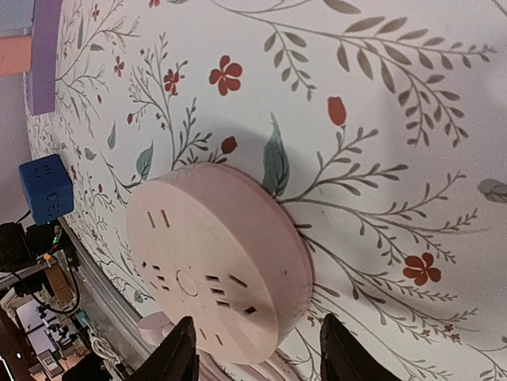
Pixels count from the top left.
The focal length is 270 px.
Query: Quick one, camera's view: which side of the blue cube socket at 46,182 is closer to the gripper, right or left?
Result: right
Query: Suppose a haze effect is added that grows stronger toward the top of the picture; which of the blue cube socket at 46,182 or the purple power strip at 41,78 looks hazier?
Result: the purple power strip
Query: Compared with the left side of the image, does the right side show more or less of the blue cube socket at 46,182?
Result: less
